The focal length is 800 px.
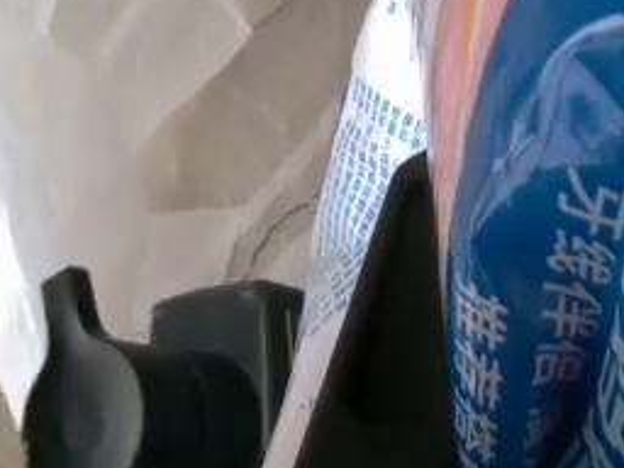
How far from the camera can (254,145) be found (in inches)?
12.14

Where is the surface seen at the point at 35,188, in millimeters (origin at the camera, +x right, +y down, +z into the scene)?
(-64, -11, 199)

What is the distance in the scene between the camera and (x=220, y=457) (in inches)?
6.33

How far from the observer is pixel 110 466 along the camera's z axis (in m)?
0.149

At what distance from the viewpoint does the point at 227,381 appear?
6.50 inches

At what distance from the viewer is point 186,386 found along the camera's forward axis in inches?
6.16

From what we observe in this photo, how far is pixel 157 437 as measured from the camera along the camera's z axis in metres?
0.149

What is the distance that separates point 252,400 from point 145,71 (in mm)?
174

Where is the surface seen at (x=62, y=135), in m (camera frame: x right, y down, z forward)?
(-0.063, -0.026, 0.216)

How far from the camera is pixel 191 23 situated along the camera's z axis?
0.306 m

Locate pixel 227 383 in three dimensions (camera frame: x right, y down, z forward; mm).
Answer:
(-16, 30, 165)

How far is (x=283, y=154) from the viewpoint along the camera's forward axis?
0.983ft

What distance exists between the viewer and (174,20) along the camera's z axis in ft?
0.988
